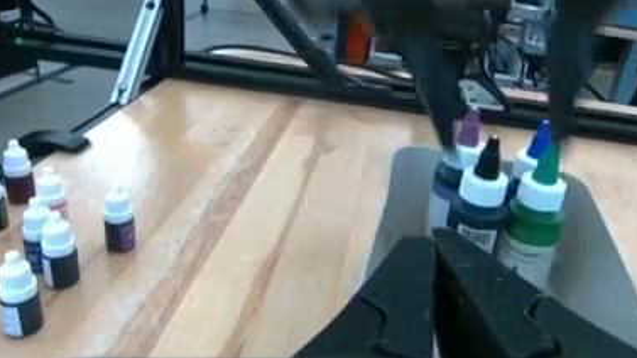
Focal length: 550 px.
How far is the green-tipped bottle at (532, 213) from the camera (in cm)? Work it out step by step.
Actual size ~ 3.3 cm
Opposite edges: (508, 207), (562, 222)
Size in pixels = sqrt((562 - 508)**2 + (222 - 207)**2) = 56 px
Depth = focal length * actual size / size in pixels = 550 * 3.3 / 56 = 32.4 cm
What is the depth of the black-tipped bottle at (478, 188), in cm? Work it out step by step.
Actual size ~ 2.8 cm
Opposite edges: (462, 182), (505, 199)
Size in pixels = sqrt((505 - 462)**2 + (199 - 182)**2) = 46 px
Depth = focal length * actual size / size in pixels = 550 * 2.8 / 46 = 33.5 cm
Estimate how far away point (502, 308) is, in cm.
7.2
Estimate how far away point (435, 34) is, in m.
0.23
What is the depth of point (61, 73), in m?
3.04
